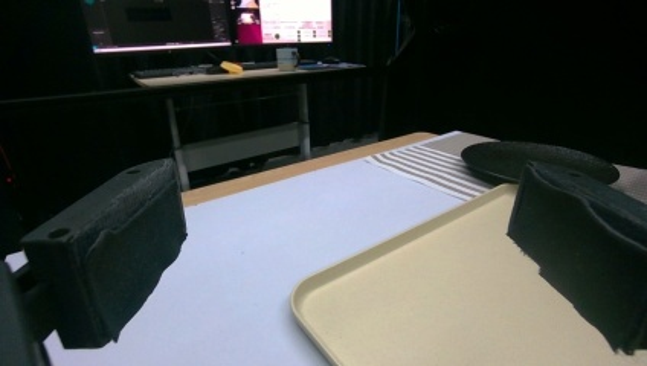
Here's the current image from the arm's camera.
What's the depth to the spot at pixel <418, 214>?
Depth: 41.5 cm.
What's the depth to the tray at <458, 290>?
Depth: 28.2 cm.
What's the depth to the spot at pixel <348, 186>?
Depth: 49.9 cm.
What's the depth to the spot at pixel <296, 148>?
Depth: 211.7 cm.
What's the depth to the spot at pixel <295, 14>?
Depth: 174.3 cm.
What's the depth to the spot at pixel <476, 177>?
Depth: 52.1 cm.
